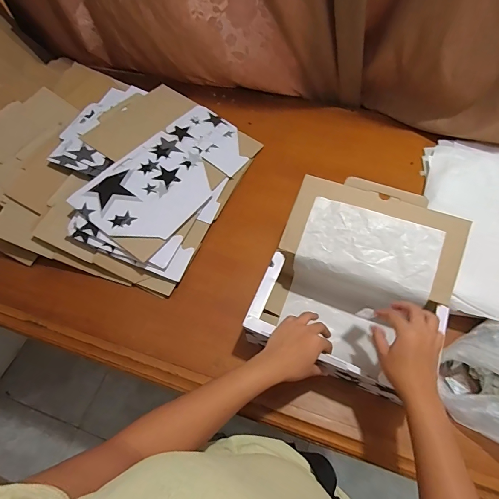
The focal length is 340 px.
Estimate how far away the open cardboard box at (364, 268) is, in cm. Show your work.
Edges: (413, 193), (335, 376)
Actual size: about 34.2 cm
Size in pixels = sqrt((413 - 335)^2 + (376 - 193)^2) = 199 px
Depth = focal length * actual size / size in pixels = 340 * 34.2 / 199 = 58.4 cm
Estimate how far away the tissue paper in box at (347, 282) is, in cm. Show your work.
Edges: (381, 213), (339, 359)
Actual size: about 26.2 cm
Size in pixels = sqrt((381 - 339)^2 + (359 - 213)^2) = 152 px
Depth = focal length * actual size / size in pixels = 340 * 26.2 / 152 = 58.6 cm
